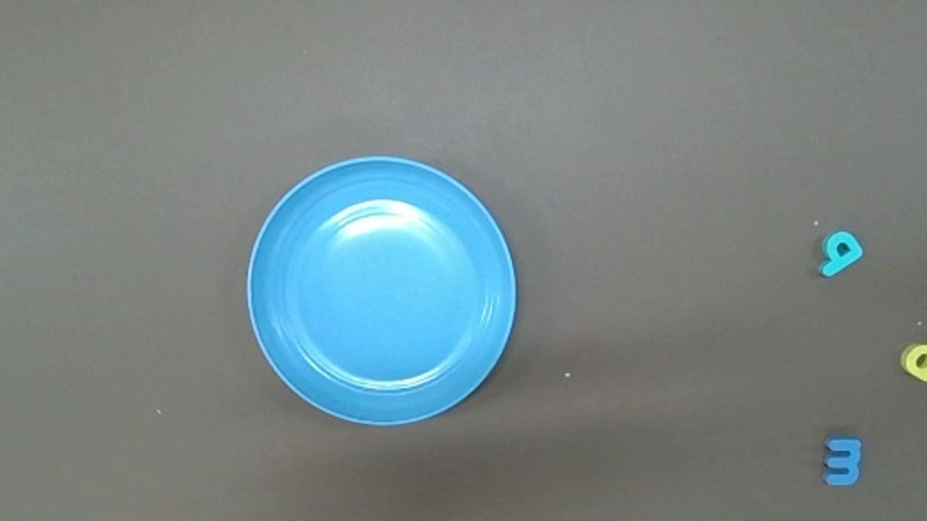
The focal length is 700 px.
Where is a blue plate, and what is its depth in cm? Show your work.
Position in the image: (381, 290)
Endpoints: (247, 291), (516, 291)
Size in pixels = 516 - 247 = 269 px
Actual size ≈ 19.9 cm
Depth = focal length * actual size / size in pixels = 700 * 19.9 / 269 = 51.8 cm
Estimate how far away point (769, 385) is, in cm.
52.7
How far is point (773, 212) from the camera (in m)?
0.510
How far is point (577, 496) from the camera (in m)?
0.547
